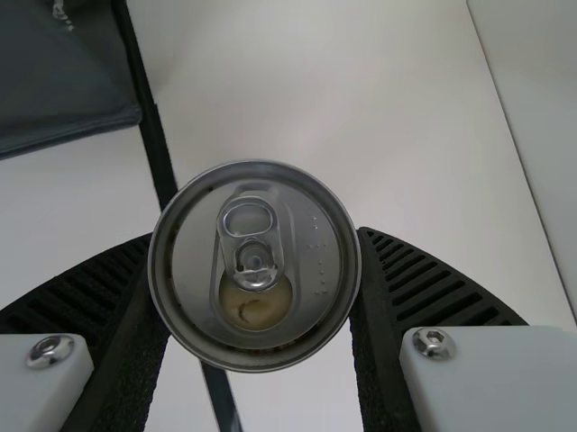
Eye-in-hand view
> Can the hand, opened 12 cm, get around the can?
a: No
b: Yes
b: Yes
